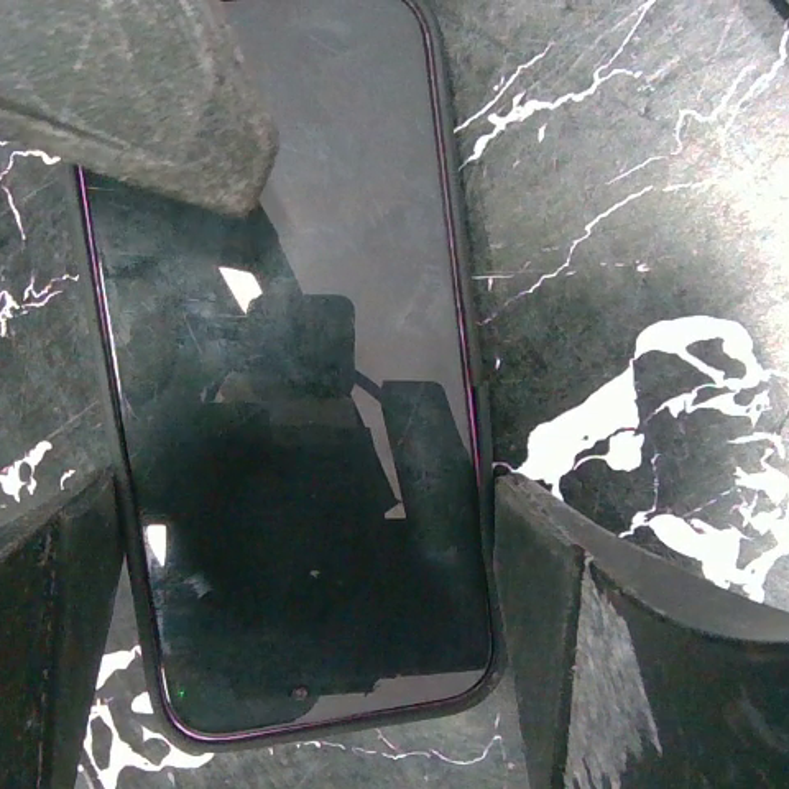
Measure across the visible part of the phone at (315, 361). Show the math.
True span ≈ 7.1 cm
Endpoints: (113, 387), (469, 343)
Span in pixels = √((469 - 113)² + (387 - 343)²) = 359 px
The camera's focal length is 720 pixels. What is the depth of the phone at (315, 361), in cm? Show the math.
Depth = focal length · true span / span in pixels = 720 · 7.1 / 359 = 14.2 cm
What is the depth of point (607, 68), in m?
0.134
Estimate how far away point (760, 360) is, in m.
0.130
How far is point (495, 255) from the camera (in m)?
0.148
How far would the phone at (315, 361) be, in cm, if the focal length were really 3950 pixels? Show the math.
Depth = focal length · true span / span in pixels = 3950 · 7.1 / 359 = 78.1 cm
